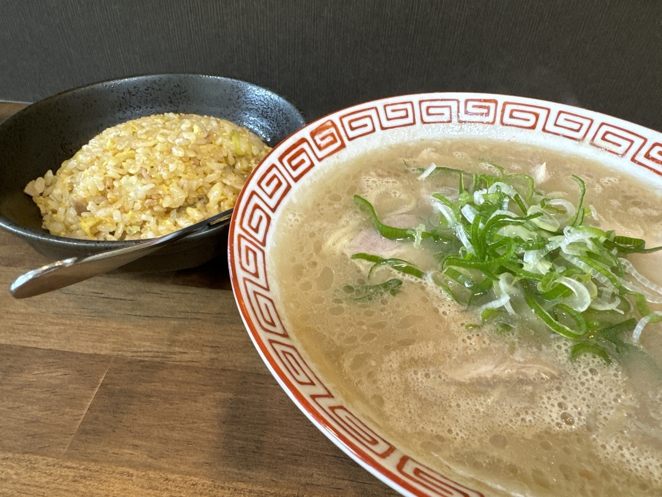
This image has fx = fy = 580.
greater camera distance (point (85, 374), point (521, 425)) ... point (85, 374)
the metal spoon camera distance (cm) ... 28.9
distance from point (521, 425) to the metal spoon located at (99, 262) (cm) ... 21.4
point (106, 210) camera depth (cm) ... 36.1
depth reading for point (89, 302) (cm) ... 34.0
